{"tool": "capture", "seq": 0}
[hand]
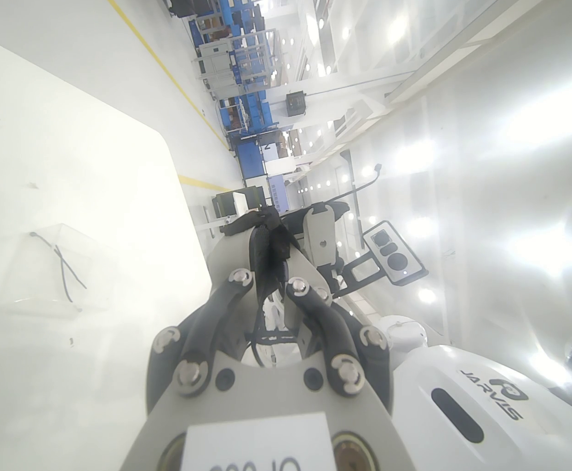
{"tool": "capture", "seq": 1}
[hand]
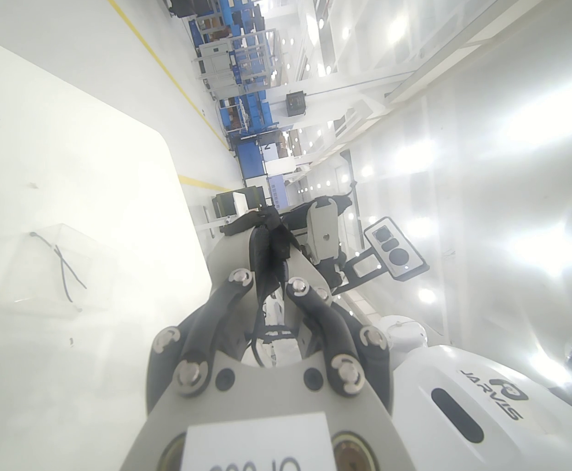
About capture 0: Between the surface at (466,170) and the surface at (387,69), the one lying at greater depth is the surface at (387,69).
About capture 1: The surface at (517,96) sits 3.1 m from the camera.
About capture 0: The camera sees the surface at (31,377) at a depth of 0.2 m.
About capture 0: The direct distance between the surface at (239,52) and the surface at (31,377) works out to 5.9 m.
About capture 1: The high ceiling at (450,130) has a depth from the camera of 4.0 m.
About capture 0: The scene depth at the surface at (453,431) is 0.3 m.
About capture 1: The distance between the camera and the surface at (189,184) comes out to 2.5 m.
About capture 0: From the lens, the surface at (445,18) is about 3.6 m away.
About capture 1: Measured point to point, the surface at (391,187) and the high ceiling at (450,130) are 1.6 m apart.
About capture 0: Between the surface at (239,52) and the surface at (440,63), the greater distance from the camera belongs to the surface at (239,52).
